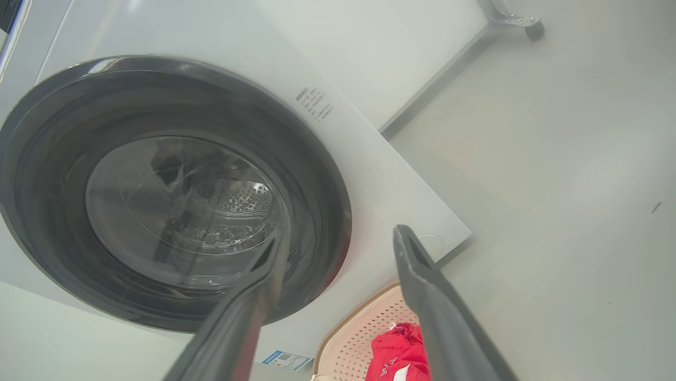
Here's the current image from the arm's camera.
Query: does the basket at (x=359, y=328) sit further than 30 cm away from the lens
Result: yes
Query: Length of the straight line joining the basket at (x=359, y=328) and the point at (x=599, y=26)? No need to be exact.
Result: about 0.90 m
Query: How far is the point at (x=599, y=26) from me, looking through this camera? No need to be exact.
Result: about 0.58 m
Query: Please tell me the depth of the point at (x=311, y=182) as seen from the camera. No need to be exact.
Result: about 0.36 m
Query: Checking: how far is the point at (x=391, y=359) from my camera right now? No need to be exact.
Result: about 0.46 m
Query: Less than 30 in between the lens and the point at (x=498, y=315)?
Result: yes
